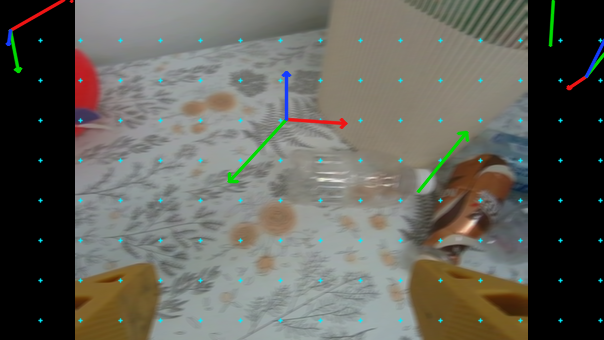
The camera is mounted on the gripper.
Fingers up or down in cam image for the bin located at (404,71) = up
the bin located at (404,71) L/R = right
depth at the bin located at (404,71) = 28.4 cm
